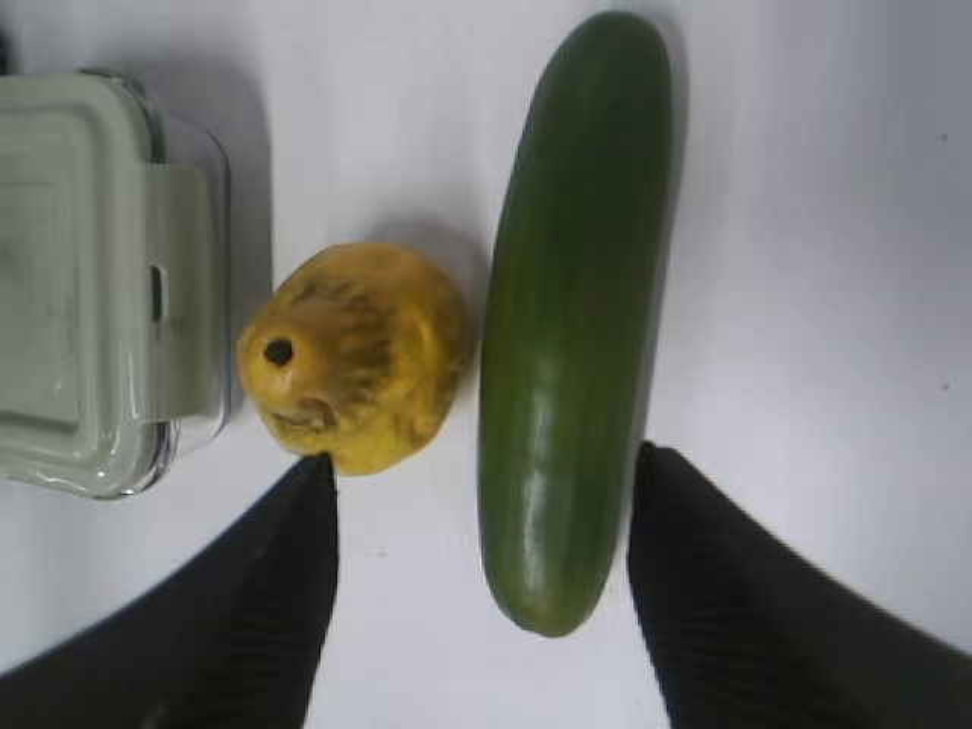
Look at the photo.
In inches, what is the displacement from the camera's optical center to the pear? Use the axes x forward, y right, z up.
Answer: 7.6, -1.4, -0.2
